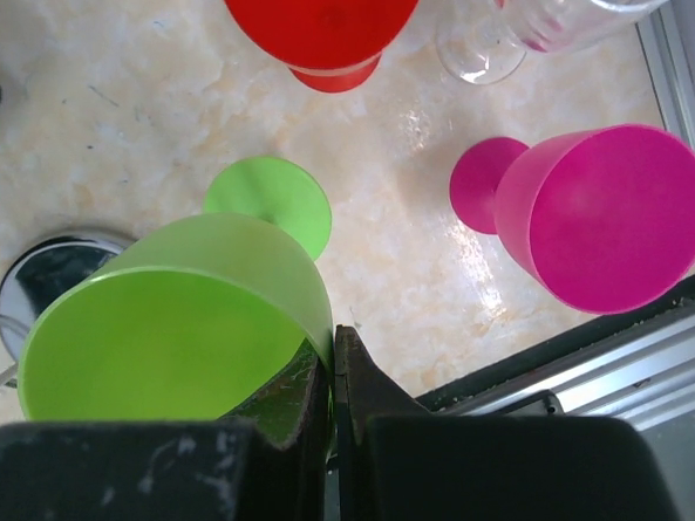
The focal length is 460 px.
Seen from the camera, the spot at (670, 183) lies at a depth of 214 millimeters.
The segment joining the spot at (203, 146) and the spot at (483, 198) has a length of 218 millimeters.
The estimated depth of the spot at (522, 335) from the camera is 392 millimeters.
